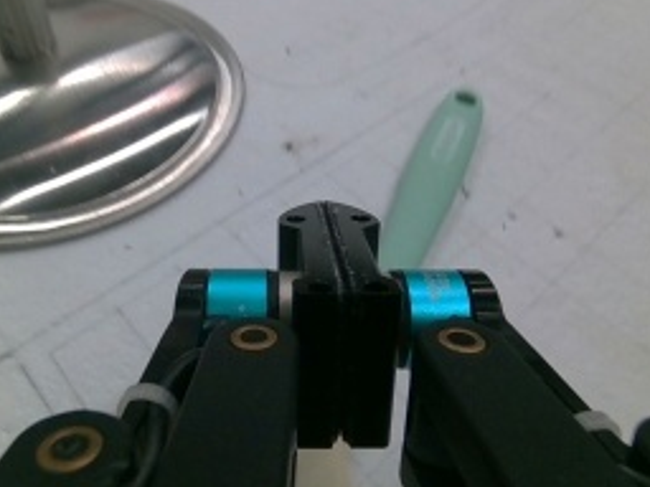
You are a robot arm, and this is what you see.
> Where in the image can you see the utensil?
(432,173)
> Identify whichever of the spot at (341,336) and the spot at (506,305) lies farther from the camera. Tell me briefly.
the spot at (506,305)
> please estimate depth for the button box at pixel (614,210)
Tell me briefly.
This photo doesn't show any button box.
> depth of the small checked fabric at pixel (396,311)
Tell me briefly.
I can't see the small checked fabric here.
